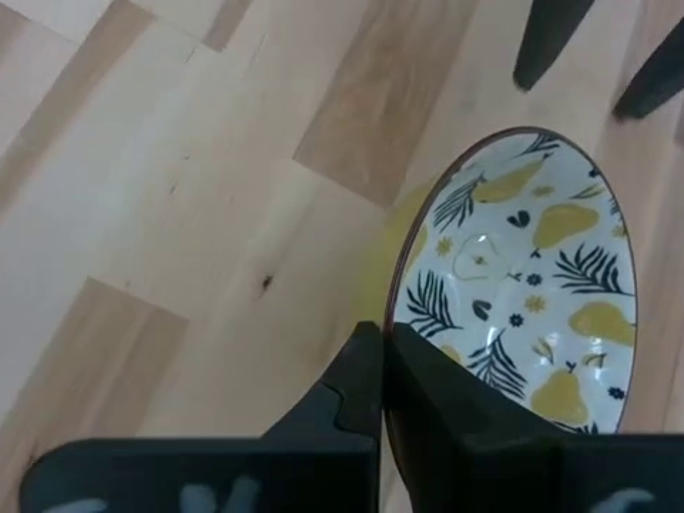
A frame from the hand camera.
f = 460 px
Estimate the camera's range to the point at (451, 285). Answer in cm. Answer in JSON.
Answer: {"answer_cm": 16.1}
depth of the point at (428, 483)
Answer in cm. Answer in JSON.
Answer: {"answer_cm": 7.3}
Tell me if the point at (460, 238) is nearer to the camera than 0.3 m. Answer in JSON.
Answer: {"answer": true}
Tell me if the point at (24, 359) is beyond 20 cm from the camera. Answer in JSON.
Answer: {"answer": false}
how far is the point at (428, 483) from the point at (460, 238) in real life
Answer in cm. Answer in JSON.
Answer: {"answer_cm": 9.8}
